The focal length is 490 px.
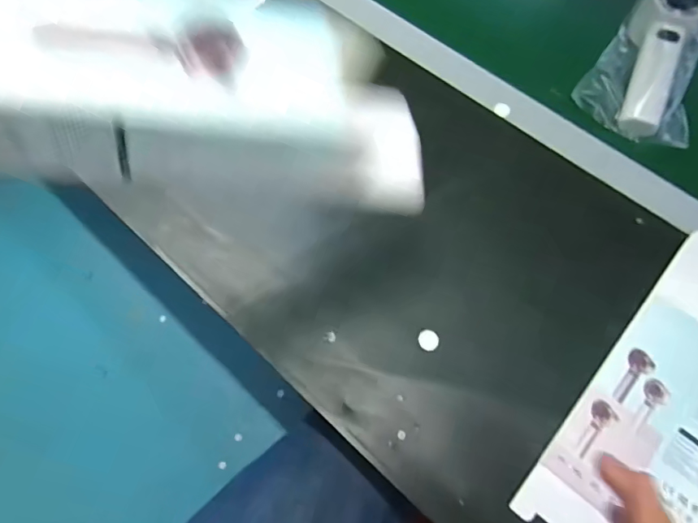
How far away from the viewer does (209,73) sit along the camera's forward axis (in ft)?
0.668

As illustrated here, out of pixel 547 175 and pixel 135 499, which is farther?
pixel 135 499

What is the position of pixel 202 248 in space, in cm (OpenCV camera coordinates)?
(-13.4, -1.2, 44.9)

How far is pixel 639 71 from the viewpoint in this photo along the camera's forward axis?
1.474 ft

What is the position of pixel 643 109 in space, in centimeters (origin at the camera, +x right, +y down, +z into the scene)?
(26.3, -13.6, 43.3)

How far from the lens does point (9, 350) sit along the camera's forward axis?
63.4 cm

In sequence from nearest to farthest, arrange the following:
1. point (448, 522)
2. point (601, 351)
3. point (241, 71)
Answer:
point (241, 71)
point (448, 522)
point (601, 351)

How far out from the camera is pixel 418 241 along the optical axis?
1.523ft

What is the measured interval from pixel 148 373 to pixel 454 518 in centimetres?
55.2

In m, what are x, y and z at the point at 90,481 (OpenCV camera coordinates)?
(-0.359, 0.306, 0.691)

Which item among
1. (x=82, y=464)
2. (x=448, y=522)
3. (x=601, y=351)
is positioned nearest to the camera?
(x=448, y=522)

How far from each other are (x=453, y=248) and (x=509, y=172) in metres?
0.084

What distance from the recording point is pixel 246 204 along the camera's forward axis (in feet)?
1.496

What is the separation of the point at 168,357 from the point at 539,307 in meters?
0.569

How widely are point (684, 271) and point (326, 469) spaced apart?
0.348 meters

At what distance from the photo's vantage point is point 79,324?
27.18 inches

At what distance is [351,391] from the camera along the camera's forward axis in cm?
37.7

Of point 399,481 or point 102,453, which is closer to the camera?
point 399,481

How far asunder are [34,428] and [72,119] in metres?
0.620

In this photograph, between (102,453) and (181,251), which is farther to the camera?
(102,453)

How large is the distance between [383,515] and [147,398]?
0.428 meters

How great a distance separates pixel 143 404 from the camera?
73.8 centimetres

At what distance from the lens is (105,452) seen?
70.7cm
